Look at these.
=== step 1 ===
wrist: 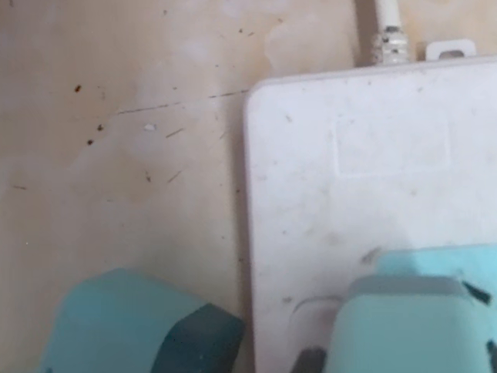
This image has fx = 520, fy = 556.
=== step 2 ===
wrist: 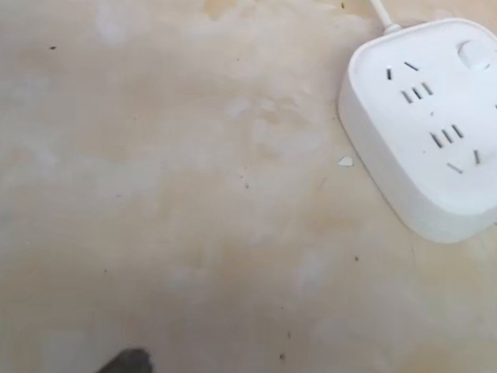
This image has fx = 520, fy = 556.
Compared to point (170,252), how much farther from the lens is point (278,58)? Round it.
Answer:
~5 cm
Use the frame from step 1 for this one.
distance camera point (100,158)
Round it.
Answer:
~19 cm
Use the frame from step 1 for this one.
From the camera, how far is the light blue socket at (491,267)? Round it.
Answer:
~12 cm
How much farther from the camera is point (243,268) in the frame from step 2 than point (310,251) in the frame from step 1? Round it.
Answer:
9 cm
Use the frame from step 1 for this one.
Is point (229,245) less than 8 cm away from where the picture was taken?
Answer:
no
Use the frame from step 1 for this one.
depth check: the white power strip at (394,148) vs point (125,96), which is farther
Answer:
point (125,96)
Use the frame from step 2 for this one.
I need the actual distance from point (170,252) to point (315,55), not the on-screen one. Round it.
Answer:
~12 cm
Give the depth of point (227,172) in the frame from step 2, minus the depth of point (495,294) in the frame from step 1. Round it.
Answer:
12 cm
